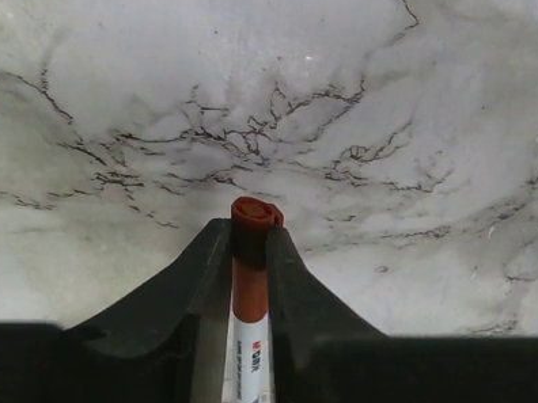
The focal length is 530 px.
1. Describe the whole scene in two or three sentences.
Two dark gripper fingers reach in from the bottom of the view, with a slim pen-like object between them that has a reddish-brown end and a white body with small printing. Behind it is a pale, marble-patterned surface with dark, branching veins. Nothing else is clearly visible on the surface.
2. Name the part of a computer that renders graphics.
The GPU (graphics card)
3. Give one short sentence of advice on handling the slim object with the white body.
Hold it gently but firmly around its barrel so it doesn't roll or slip.
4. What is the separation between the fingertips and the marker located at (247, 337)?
3.6 centimetres
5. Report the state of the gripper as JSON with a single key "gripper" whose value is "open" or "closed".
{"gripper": "closed"}
